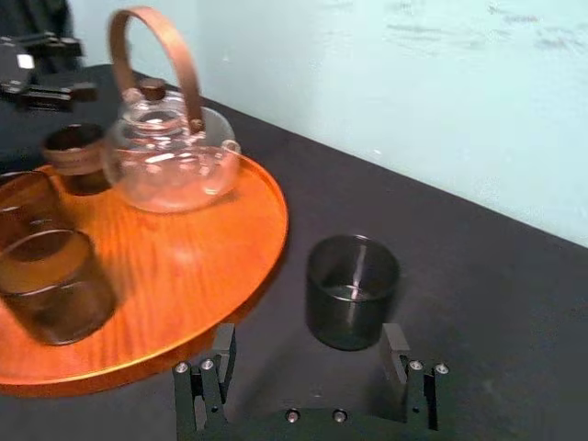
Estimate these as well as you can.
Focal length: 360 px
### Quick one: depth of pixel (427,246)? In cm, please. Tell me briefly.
Looking through the camera, pixel (427,246) is about 34.0 cm away.

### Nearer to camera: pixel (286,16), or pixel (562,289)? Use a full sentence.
Between pixel (286,16) and pixel (562,289), the one closer to the camera is pixel (562,289).

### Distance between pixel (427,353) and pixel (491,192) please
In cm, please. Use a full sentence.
Taking depth into account, pixel (427,353) and pixel (491,192) are 21.4 cm apart.

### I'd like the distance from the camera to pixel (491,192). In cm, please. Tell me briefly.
By my estimate, pixel (491,192) is 38.6 cm from the camera.

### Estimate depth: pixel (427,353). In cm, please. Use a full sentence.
The distance between the camera and pixel (427,353) comes out to 25.8 cm.

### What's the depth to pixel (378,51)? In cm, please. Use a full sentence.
Relative to the camera, pixel (378,51) sits at a depth of 39.4 cm.

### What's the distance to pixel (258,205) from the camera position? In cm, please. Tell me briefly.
Pixel (258,205) is at a depth of 39.4 cm.

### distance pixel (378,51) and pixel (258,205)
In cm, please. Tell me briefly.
Between pixel (378,51) and pixel (258,205), the distance is 21.3 cm.

